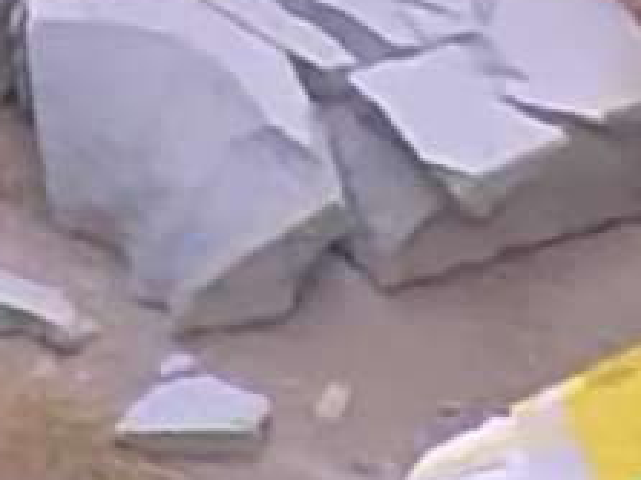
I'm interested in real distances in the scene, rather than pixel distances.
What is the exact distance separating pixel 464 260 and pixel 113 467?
9.53 inches

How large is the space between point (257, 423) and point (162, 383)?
0.065 meters

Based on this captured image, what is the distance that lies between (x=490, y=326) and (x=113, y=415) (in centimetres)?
23.7

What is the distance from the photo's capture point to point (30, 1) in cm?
117.9

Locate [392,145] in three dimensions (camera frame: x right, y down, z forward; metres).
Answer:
(0.038, -0.051, 1.128)

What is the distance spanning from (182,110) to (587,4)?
0.817ft

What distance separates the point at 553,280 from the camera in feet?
3.971

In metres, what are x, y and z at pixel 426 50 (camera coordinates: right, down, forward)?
(0.060, -0.108, 1.191)

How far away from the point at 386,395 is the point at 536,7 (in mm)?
246

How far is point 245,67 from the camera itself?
1.163 metres

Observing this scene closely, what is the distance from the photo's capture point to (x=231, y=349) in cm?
114.7

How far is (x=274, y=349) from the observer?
3.734 feet

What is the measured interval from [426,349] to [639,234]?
0.150 metres

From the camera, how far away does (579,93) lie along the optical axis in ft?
3.776

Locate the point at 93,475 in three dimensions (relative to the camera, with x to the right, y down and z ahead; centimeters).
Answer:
(-11.6, 12.0, 107.0)

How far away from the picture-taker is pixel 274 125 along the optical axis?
1141 millimetres

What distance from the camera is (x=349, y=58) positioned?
1162mm

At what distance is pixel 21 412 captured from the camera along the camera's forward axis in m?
1.097
